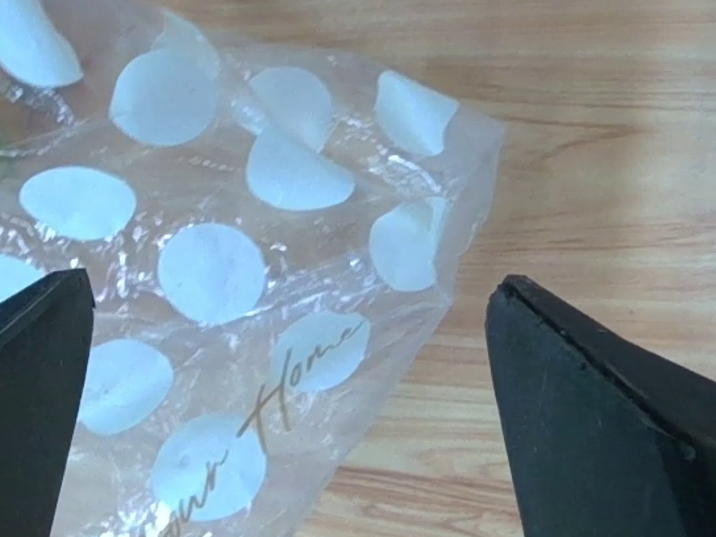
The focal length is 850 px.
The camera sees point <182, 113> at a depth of 0.217 m.
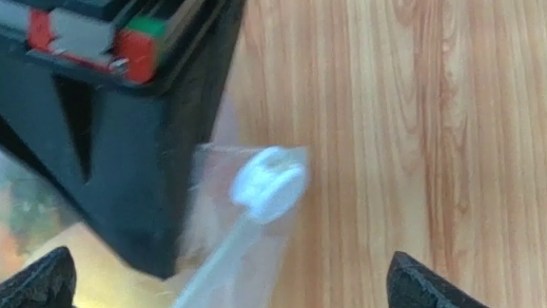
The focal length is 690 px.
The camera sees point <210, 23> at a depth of 0.125 m.
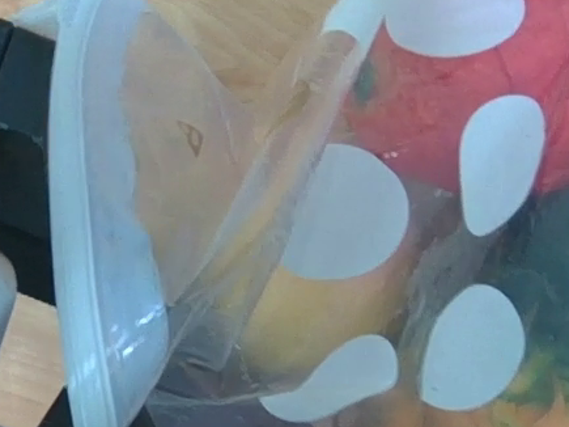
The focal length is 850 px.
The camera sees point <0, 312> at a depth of 0.089 m.
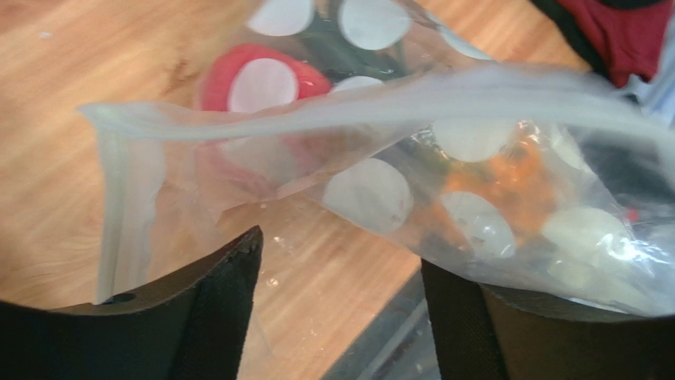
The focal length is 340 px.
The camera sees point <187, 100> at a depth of 0.193 m.
